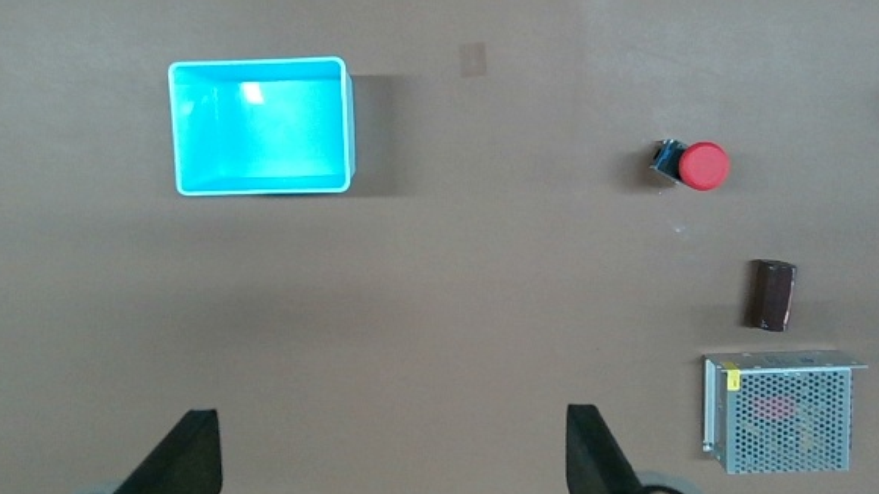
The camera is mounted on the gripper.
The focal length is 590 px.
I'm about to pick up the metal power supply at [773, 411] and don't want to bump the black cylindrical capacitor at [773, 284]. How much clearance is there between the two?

2.4 cm.

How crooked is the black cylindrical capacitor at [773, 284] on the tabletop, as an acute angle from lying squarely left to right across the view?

86°.

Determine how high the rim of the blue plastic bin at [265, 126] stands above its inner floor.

6.9 cm.

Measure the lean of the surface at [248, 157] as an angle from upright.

85°.

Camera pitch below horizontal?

79°.

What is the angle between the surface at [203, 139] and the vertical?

9°.

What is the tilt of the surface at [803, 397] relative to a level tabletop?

3°.

